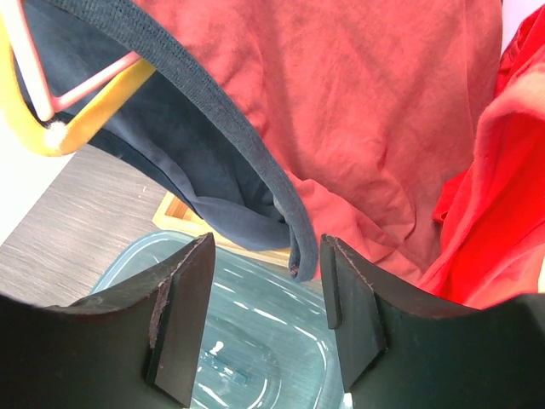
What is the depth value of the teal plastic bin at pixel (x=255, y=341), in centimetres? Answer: Depth: 44.5 centimetres.
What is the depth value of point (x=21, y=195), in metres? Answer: Somewhere near 0.714 metres.
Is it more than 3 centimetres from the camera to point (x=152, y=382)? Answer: yes
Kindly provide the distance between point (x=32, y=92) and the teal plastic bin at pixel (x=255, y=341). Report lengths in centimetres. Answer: My estimate is 39.3 centimetres.
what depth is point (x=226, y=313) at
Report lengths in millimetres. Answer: Roughly 473 millimetres.
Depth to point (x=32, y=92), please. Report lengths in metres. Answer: The camera is 0.134 metres from point (x=32, y=92).
